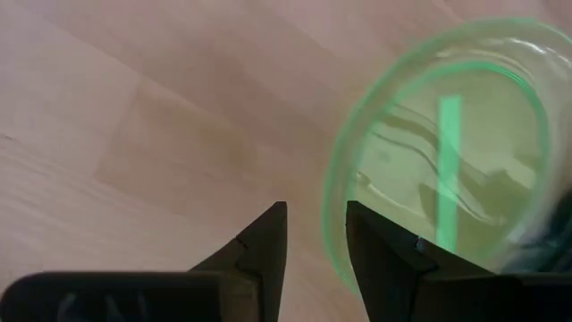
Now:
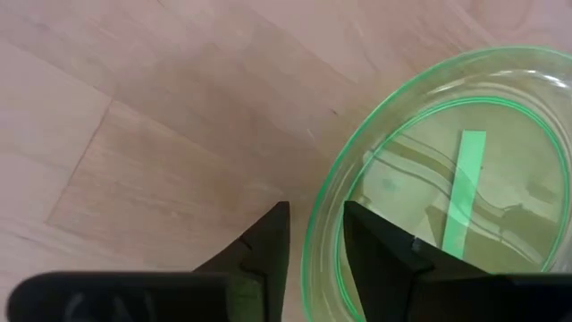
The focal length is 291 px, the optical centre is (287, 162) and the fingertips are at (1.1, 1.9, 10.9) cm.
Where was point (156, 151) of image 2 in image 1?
[179, 121]
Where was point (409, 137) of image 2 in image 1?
[402, 106]
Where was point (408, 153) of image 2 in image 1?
[402, 124]
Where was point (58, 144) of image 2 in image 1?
[101, 114]
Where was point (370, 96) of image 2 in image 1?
[360, 74]
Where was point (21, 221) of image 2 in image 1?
[76, 177]
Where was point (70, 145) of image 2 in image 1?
[110, 115]
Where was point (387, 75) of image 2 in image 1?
[375, 55]
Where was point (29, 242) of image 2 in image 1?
[84, 195]
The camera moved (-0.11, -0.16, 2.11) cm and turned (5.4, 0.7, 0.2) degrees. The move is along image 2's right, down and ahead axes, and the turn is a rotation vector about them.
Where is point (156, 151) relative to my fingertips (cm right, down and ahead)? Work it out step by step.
Same point in image 1: (179, 121)
Lens distortion: small
With the camera's turn undone = (179, 121) rotated by (-5.4, -0.7, -0.2) degrees = (176, 149)
Disparity in x = 176 - 156 = 20 px
Pixels from centre = 176 - 287 = -111 px
Depth = (focal length * move right - pixels from centre * move ahead) / disparity = (291 * (-0.11) - (-111) * 2.11) / 20 = (-32.01 - (-234.21)) / 20 = 202.2 / 20 = 10.1 cm
Right of the camera = (x - centre x) * depth / focal length = (156 - 287) * 10.1 / 291 = -4.5 cm
Down from the camera = (y - centre y) * depth / focal length = (151 - 162) * 10.1 / 291 = -0.4 cm
Offset = (right, down, depth) - fingertips = (-4.5, -0.4, 10.1) - (1.1, 1.9, 10.9) = (-5.6, -2.3, -0.8) cm
Between the fingers? no
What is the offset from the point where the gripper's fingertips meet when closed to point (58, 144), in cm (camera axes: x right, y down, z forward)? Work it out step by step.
Same point in image 1: (101, 114)
Lens distortion: small
With the camera's turn undone = (101, 114) rotated by (-5.4, -0.7, -0.2) degrees = (98, 142)
Disparity in x = 98 - 58 = 40 px
Pixels from centre = 98 - 287 = -189 px
Depth = (focal length * move right - pixels from centre * move ahead) / disparity = (291 * (-0.11) - (-189) * 2.11) / 40 = (-32.01 - (-398.79)) / 40 = 366.78 / 40 = 9.2 cm
Right of the camera = (x - centre x) * depth / focal length = (58 - 287) * 9.2 / 291 = -7.2 cm
Down from the camera = (y - centre y) * depth / focal length = (144 - 162) * 9.2 / 291 = -0.6 cm
Offset = (right, down, depth) - fingertips = (-7.2, -0.6, 9.2) - (1.1, 1.9, 10.9) = (-8.3, -2.5, -1.7) cm
Between the fingers? no
